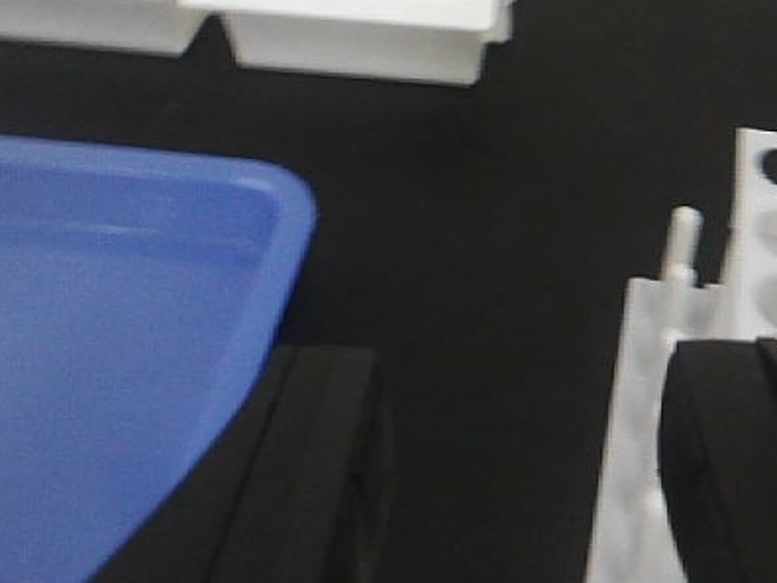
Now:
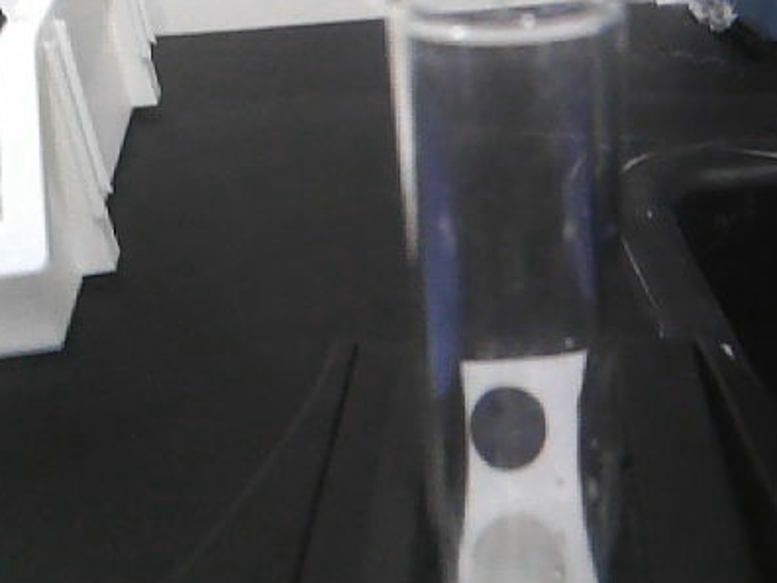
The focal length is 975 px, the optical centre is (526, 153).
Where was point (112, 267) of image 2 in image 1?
[506, 41]
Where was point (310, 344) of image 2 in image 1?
[636, 122]
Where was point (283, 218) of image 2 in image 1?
[618, 32]
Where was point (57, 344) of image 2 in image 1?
[470, 84]
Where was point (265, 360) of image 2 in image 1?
[605, 126]
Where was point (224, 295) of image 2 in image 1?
[576, 77]
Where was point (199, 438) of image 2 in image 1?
[561, 164]
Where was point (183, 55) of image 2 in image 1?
out of view
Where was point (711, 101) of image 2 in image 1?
out of view
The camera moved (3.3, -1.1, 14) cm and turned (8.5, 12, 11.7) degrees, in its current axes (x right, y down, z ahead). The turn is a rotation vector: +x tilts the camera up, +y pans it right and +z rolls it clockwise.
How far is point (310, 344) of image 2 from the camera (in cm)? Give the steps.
In image 1: (636, 122)
Lens distortion: small
Corrected for the turn = (636, 122) rotated by (-8.5, -12, -11.7) degrees = (438, 266)
Disparity in x = 438 - 310 = 128 px
Pixels from centre = 438 - 526 = -88 px
Depth = (focal length × move right - pixels from centre × move ahead) / disparity = (975 × 3.3 - (-88) × 14) / 128 = (3217.5 - (-1232)) / 128 = 4449.5 / 128 = 34.8 cm
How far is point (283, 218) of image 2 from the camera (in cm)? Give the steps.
In image 1: (618, 32)
Lens distortion: small
Corrected for the turn = (618, 32) rotated by (-8.5, -12, -11.7) degrees = (402, 181)
Disparity in x = 402 - 283 = 119 px
Pixels from centre = 402 - 526 = -124 px
Depth = (focal length × move right - pixels from centre × move ahead) / disparity = (975 × 3.3 - (-124) × 14) / 119 = (3217.5 - (-1736)) / 119 = 4953.5 / 119 = 41.6 cm
